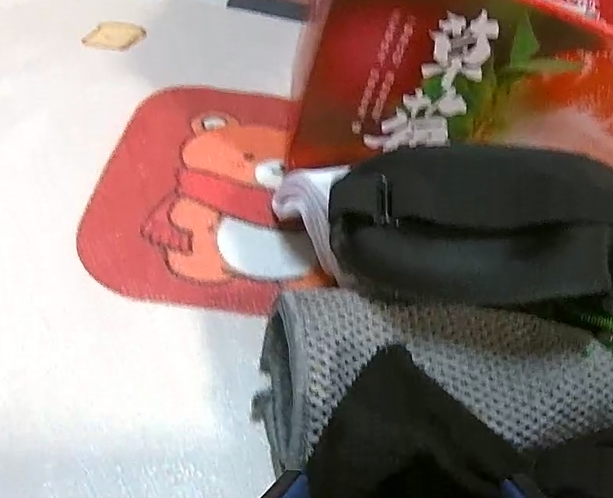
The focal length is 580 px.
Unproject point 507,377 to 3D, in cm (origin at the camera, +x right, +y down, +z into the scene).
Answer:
(6.5, 4.1, 17.6)

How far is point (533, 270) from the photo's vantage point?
190 mm

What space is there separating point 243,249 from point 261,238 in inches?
0.46

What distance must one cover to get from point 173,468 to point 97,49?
0.986 feet

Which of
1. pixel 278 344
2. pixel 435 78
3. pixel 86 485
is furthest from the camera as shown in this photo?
pixel 435 78

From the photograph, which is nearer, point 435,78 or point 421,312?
point 421,312

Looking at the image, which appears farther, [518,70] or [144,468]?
[518,70]

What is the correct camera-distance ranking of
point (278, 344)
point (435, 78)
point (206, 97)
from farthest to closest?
point (206, 97) → point (435, 78) → point (278, 344)

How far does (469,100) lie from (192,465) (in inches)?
7.60

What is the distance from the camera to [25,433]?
17.0 centimetres

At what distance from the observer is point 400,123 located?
264 mm

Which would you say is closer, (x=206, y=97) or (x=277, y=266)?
(x=277, y=266)

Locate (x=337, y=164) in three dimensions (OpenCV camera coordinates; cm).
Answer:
(1.4, -4.2, 28.3)

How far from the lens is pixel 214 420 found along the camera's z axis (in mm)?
190

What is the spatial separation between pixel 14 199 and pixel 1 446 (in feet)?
0.407

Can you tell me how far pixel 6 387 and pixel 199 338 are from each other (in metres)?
0.075

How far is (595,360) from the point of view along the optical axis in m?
0.184

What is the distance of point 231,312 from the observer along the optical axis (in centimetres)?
22.5

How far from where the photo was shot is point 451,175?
0.216m

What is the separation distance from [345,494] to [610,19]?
0.454 metres

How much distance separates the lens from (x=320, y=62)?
0.811ft

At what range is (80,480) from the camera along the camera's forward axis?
163mm

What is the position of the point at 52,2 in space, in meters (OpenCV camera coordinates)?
(-0.216, -0.208, 0.418)
